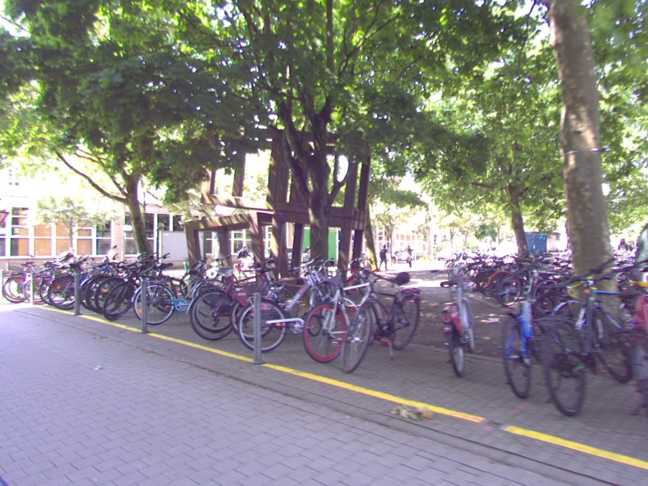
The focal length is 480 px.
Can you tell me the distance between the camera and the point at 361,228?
14618 millimetres

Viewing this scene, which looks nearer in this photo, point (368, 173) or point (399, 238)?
point (368, 173)

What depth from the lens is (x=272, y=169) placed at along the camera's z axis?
13.4 meters

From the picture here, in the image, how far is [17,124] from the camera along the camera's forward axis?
534 inches

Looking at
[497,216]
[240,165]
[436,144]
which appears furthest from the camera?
[497,216]

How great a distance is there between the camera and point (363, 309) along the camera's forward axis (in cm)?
1012

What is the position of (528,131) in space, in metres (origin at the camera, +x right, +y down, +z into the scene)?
(5.70, -3.01, 12.96)

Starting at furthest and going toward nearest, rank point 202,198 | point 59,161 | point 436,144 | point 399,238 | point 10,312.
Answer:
1. point 399,238
2. point 59,161
3. point 202,198
4. point 436,144
5. point 10,312

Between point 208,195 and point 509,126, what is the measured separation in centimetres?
830

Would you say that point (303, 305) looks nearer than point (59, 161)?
Yes

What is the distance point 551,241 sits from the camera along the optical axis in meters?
48.1

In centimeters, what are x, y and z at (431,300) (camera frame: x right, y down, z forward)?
(276, 142, 1216)

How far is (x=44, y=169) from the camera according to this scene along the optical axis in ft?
64.8

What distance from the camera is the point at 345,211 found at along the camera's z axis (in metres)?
12.9

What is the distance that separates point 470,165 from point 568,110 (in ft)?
23.2

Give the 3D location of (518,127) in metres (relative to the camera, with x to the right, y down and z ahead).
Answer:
(5.10, -2.94, 12.17)

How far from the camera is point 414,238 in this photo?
59182 millimetres

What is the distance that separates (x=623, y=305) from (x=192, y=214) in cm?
3525

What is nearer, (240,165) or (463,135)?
(240,165)

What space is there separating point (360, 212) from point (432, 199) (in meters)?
22.9

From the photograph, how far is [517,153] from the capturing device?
38.2 ft

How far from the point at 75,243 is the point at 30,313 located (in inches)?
961

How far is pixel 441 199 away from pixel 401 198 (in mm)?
10449
